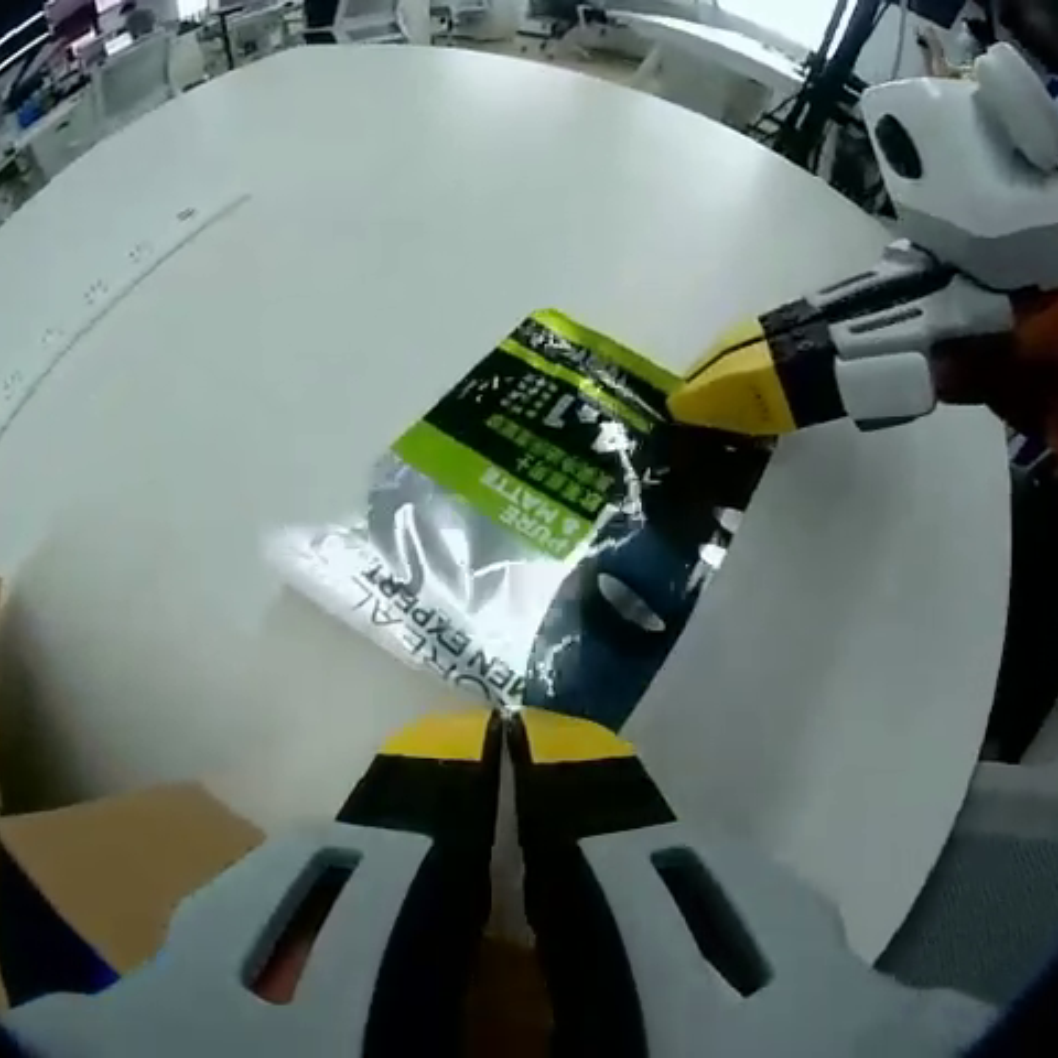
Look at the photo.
What's the actual width across the soft foil pouch at <534, 545>?
=> 11cm
